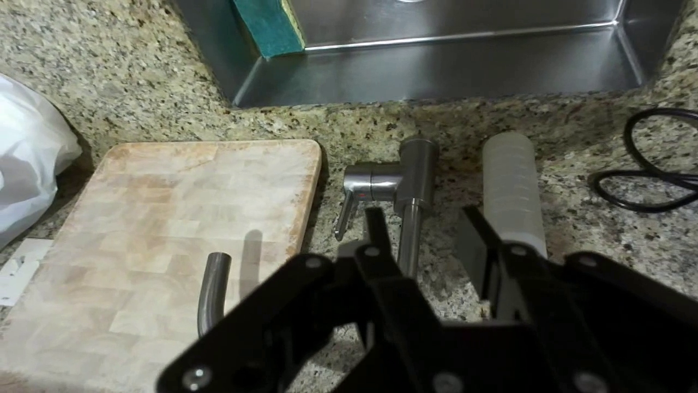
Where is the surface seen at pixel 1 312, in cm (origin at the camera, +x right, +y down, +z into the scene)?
(-50.9, 16.7, 58.2)

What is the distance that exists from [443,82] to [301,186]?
235 mm

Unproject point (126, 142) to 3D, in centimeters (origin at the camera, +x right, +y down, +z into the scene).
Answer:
(-37.4, -9.1, 66.4)

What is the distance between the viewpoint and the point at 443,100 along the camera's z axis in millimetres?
499

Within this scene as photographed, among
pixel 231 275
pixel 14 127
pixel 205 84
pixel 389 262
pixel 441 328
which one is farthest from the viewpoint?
pixel 14 127

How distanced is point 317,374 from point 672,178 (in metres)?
0.482

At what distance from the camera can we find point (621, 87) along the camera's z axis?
0.456 metres

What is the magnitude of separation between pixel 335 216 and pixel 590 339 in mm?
498

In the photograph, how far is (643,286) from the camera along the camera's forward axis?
0.355ft

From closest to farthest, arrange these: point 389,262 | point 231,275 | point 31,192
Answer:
1. point 389,262
2. point 231,275
3. point 31,192

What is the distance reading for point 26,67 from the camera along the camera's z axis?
575mm

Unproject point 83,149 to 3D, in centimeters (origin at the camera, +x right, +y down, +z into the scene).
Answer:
(-47.4, -8.4, 70.7)

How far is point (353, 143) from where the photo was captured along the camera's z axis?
571 mm

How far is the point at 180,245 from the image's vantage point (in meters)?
0.520

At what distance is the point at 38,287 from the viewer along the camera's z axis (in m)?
0.533

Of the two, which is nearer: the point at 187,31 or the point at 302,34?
the point at 187,31

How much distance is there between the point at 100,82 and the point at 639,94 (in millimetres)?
688

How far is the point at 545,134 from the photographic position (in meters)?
0.499

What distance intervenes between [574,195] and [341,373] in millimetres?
368

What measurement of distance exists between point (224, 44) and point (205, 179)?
19.5 centimetres

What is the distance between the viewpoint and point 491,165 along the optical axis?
19.38 inches

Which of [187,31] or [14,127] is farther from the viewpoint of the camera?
[14,127]

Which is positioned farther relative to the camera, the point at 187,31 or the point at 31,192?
the point at 31,192
